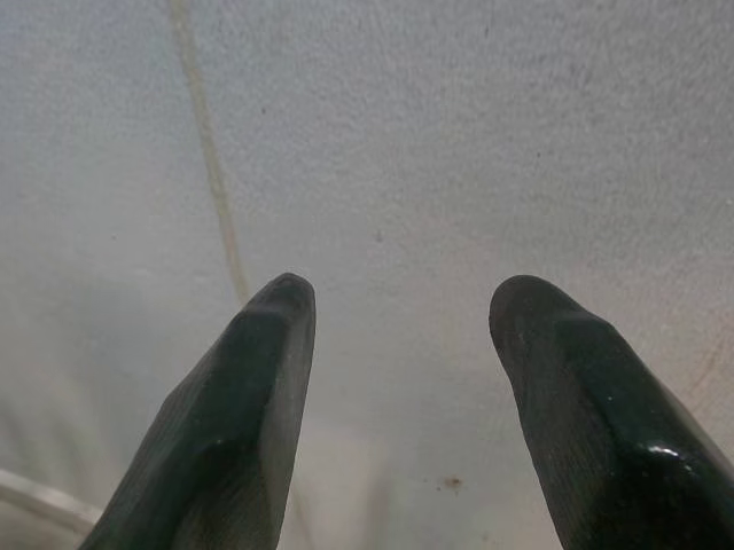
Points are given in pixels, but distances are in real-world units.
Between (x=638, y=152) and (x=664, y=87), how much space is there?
2.3 cm

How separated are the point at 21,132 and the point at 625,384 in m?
0.32

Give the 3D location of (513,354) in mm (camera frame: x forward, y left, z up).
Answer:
(89, -28, -16)

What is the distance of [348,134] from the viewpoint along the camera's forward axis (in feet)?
0.66

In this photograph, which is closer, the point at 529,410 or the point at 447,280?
the point at 529,410

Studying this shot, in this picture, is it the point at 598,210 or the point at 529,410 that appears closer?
the point at 529,410

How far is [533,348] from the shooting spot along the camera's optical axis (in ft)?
0.26

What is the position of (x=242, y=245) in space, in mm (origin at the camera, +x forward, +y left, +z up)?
(254, 69, 13)

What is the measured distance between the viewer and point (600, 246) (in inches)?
7.61

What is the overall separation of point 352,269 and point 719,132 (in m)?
0.16

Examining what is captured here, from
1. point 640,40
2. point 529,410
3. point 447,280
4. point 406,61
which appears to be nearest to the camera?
point 529,410

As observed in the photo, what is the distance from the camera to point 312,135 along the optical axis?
20.6 centimetres

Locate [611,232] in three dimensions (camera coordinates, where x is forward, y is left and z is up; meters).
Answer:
(0.189, -0.100, 0.015)

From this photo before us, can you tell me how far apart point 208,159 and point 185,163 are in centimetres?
1.5

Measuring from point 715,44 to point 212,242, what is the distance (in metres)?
0.23

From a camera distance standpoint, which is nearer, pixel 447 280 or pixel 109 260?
pixel 447 280

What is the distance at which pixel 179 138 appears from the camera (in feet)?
0.75

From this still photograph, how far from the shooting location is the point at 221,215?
0.815 feet

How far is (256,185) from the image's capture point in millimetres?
231

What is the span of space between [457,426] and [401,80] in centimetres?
19.5

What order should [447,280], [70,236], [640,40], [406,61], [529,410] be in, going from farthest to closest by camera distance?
1. [70,236]
2. [447,280]
3. [406,61]
4. [640,40]
5. [529,410]

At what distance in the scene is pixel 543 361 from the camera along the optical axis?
0.249 ft

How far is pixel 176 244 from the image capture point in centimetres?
27.1
